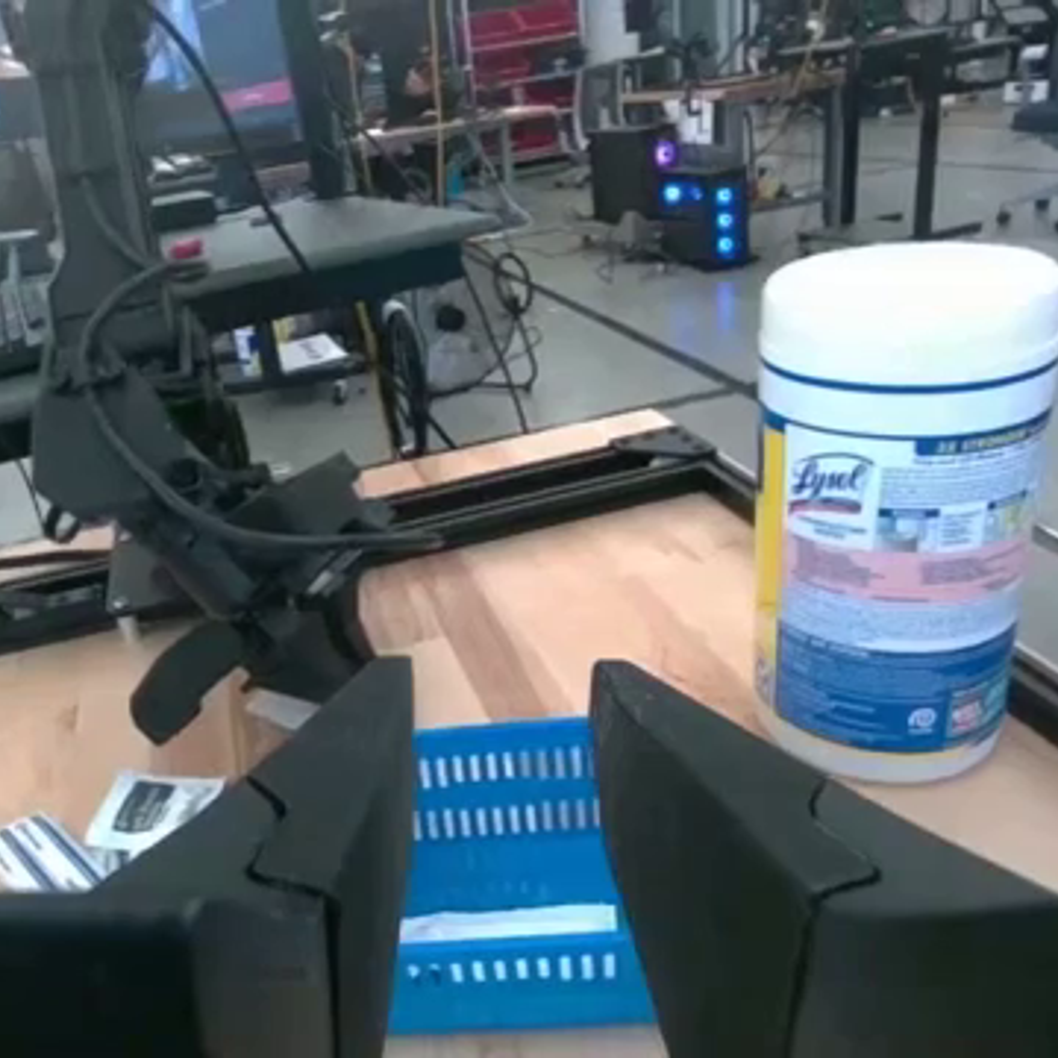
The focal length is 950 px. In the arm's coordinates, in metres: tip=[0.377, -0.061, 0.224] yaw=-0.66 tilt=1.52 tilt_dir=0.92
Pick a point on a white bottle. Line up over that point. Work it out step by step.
White bottle: at (909, 506)
Spot straight below the gripper: below the picture
Error right in the picture ~ 0.165 m
Error up in the picture ~ 0.237 m
Picture right, in the arm's axes = (cos(yaw), sin(yaw)) = (cos(-0.66), sin(-0.66)) = (0.790, -0.613)
Picture up, in the arm's axes = (-sin(yaw), cos(yaw)) = (0.613, 0.790)
Move = error right * picture right + error up * picture up = 0.165 * (0.790, -0.613) + 0.237 * (0.613, 0.790) = (0.276, 0.086) m
New position = tip + move = (0.377, -0.061) + (0.276, 0.086) = (0.653, 0.025) m
Distance to move = sqrt(0.276**2 + 0.086**2) = 0.289 m
Already lined up (within 0.02 m)? 0.289 >= 0.02, so no
